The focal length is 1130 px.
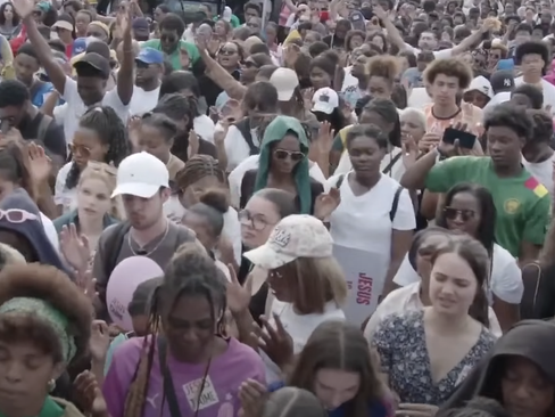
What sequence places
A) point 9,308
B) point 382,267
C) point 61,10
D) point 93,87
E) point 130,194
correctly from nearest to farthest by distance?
1. point 9,308
2. point 130,194
3. point 382,267
4. point 93,87
5. point 61,10

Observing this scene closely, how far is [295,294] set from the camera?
14.3 ft

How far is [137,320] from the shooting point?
13.2 ft

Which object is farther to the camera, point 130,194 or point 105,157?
point 105,157

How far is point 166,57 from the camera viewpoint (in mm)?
10198

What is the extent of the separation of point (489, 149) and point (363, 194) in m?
0.75

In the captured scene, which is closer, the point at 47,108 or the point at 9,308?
the point at 9,308

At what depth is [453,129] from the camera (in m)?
6.53

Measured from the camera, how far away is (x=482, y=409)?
321 cm

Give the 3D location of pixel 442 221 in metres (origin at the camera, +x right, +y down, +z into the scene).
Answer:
(0.76, 0.06, 5.20)

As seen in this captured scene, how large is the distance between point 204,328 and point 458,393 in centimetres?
82

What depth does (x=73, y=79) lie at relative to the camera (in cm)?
812

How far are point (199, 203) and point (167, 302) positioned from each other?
1.78 metres

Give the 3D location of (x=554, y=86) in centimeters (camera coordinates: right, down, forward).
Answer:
(260, -115, 1070)

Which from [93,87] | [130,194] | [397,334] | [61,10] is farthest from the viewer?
[61,10]

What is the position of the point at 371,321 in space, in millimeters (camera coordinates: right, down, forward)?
(369, 446, 4468)

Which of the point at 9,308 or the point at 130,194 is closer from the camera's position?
the point at 9,308

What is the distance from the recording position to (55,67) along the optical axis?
7.78m

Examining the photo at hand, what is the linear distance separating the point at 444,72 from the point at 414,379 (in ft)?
13.1

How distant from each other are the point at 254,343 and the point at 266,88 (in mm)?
3298

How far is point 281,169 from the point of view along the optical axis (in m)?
5.84

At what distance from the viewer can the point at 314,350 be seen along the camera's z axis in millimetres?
3651

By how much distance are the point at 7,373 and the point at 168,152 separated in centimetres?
328
